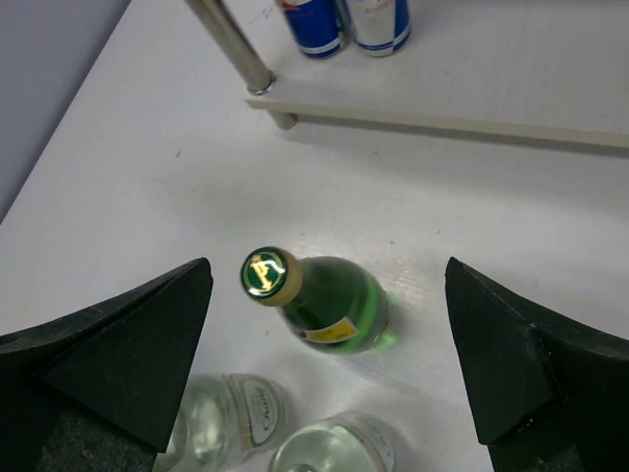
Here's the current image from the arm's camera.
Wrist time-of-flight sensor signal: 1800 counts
Operator: What is the distance that the fingertips are from the upright green bottle at 337,305? Round it. Say it as you would aloud.
Robot: nine centimetres
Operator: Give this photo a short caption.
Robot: Gripper reaching toward a bottle
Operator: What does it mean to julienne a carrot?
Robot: Cut it into thin matchsticks
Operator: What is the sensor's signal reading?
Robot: The signal reads 1800 counts.
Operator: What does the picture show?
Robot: Two dark gripper fingers are on either side of a green bottle on a white surface, with clear glass containers in front and two cans on a raised shelf behind.
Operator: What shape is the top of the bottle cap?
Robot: Round, like a disc
